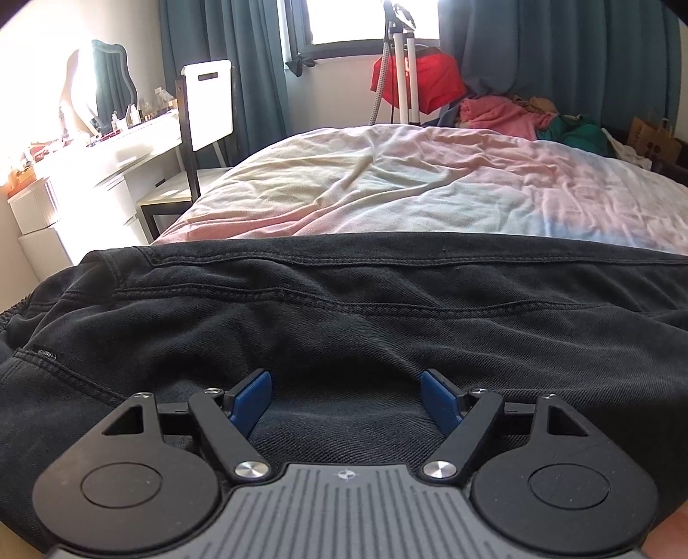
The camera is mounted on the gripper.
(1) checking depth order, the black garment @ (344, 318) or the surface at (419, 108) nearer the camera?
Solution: black garment @ (344, 318)
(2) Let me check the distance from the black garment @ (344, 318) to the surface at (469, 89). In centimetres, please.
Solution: 148.2
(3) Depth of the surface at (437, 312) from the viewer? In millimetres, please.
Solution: 202
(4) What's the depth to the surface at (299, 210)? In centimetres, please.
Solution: 36.3
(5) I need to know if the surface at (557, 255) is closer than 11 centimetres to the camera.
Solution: No
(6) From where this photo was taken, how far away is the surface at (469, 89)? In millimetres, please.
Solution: 1177
